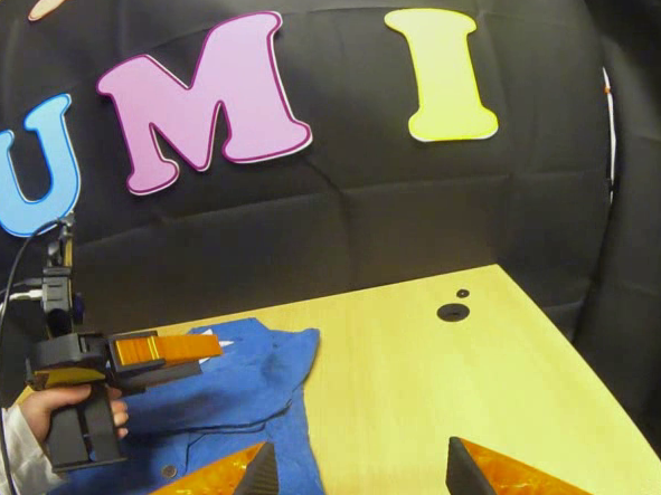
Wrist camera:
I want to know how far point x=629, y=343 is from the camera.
0.595 metres

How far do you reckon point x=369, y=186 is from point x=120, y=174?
0.479 metres

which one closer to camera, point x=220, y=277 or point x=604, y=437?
point x=604, y=437

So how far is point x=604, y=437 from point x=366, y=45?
0.700 metres

